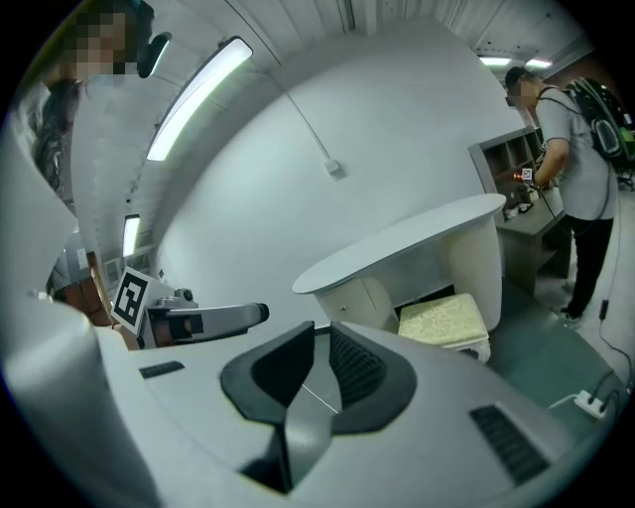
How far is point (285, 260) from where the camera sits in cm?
131.8

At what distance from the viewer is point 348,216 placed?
1.069 m

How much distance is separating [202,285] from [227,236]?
1013 millimetres

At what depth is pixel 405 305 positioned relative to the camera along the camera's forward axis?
110.0cm

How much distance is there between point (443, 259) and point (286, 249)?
1261 mm

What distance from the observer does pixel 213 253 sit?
1.556m

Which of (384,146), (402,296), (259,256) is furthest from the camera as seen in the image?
(259,256)

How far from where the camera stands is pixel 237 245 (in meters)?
1.422

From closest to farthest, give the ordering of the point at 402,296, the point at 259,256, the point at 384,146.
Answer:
the point at 384,146 < the point at 402,296 < the point at 259,256

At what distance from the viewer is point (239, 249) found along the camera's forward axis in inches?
56.26

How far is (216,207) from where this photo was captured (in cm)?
137.0

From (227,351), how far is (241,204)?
1.478 m

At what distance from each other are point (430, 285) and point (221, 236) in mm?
2025

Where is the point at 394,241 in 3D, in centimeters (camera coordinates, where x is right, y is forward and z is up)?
(35.8, 67.5, 4.9)

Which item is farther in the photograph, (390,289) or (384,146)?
(390,289)

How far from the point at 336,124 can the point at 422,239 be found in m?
0.992

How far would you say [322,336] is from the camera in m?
1.382

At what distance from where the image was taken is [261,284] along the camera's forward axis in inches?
58.17

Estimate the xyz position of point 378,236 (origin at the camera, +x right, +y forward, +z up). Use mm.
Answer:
(370, 905, 96)

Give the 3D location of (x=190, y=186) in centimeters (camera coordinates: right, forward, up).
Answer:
(-156.8, 139.3, 79.7)

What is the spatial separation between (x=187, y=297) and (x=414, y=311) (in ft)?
2.623

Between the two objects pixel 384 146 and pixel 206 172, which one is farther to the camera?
pixel 206 172

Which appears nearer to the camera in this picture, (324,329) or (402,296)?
(402,296)
